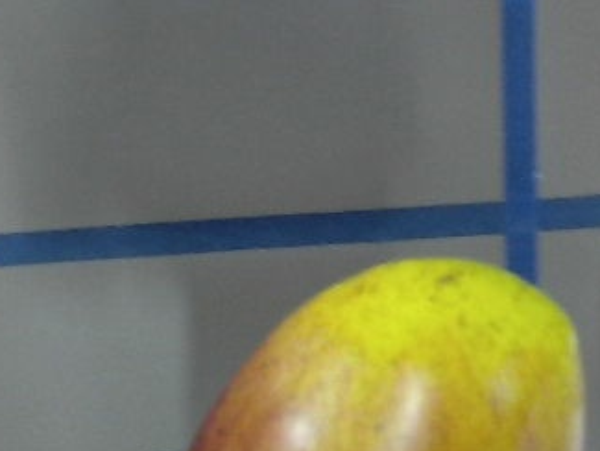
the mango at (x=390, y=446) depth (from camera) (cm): 12.0
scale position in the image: no scale in view
